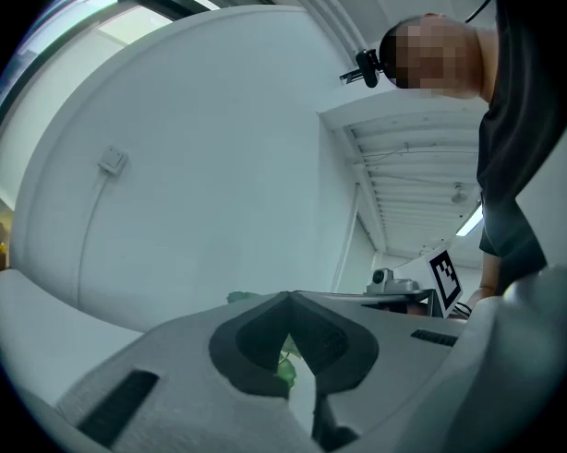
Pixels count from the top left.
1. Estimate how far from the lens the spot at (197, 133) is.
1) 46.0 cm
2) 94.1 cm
1) 46.0 cm
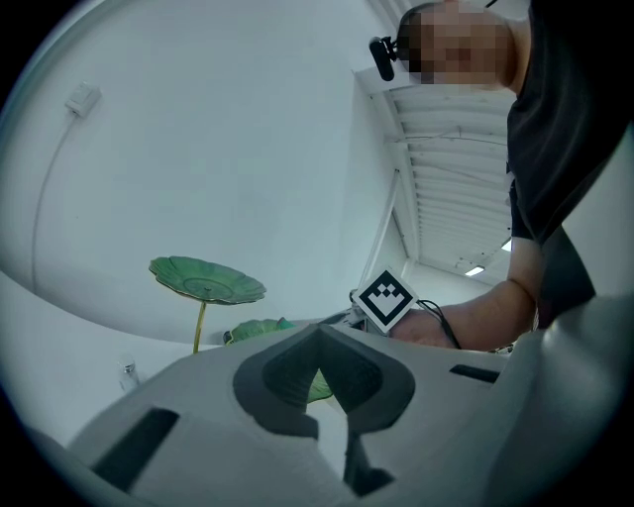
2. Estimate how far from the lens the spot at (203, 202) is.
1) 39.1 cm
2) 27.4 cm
1) 39.1 cm
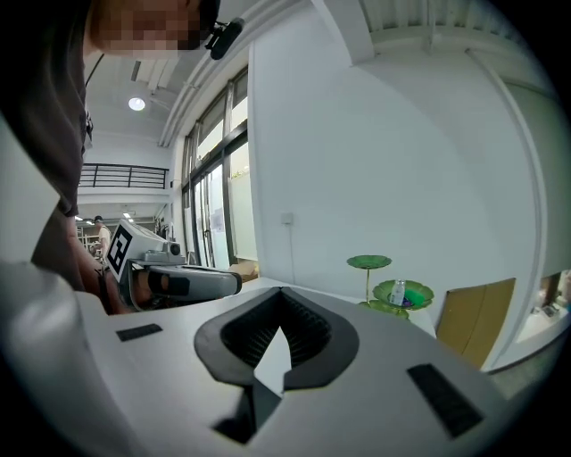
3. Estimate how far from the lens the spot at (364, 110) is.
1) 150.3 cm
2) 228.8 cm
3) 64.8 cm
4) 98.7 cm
3) 64.8 cm
